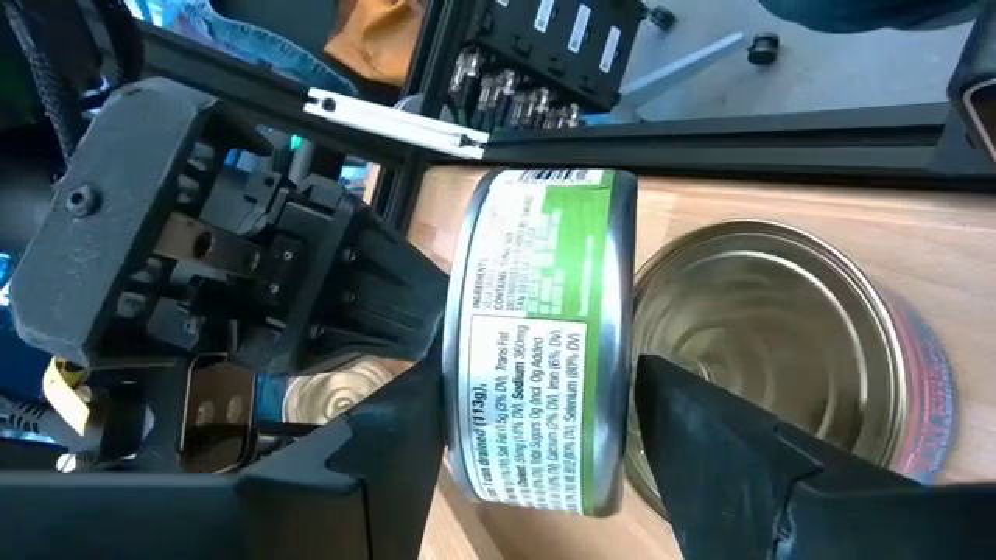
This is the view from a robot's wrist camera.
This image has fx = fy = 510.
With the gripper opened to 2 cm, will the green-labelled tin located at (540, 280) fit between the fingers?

nope

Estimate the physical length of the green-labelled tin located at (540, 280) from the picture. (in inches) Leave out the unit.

2.4

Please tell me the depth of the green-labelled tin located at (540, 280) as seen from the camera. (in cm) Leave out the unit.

8.3

